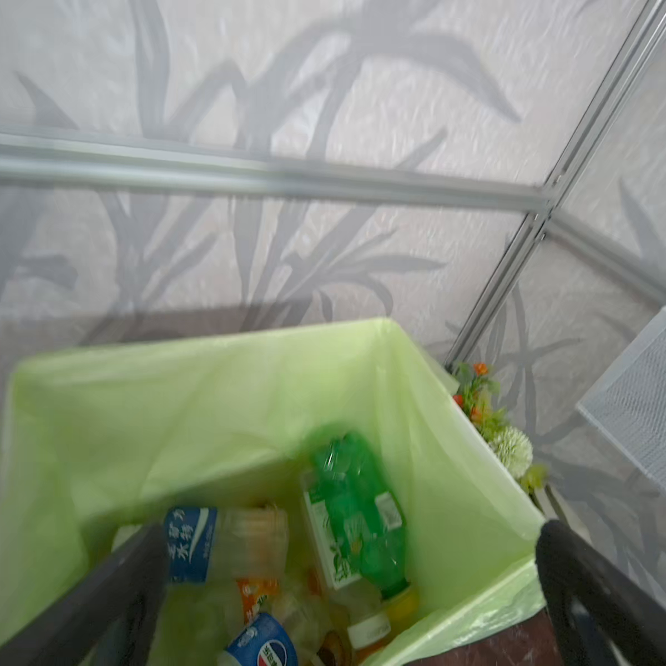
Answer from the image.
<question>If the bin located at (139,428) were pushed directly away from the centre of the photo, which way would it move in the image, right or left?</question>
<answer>Left</answer>
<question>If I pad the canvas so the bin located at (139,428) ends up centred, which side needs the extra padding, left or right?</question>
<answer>Left</answer>
